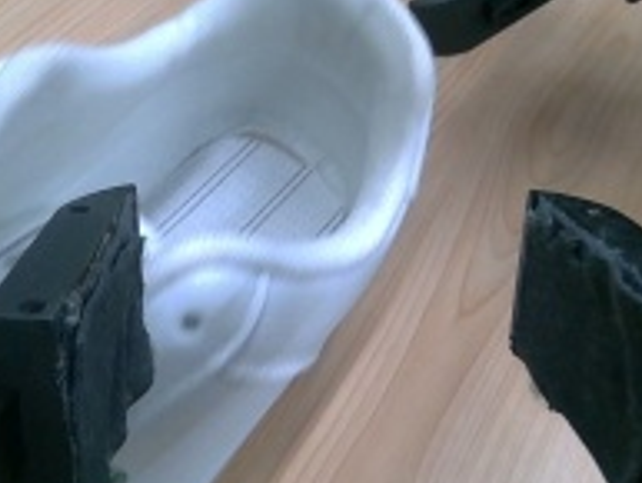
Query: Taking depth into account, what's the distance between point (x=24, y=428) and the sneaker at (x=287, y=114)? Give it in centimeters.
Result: 17.1 centimeters.
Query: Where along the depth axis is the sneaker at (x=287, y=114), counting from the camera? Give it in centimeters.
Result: 23.0 centimeters.
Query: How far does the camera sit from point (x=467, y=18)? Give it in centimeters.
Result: 20.7 centimeters.
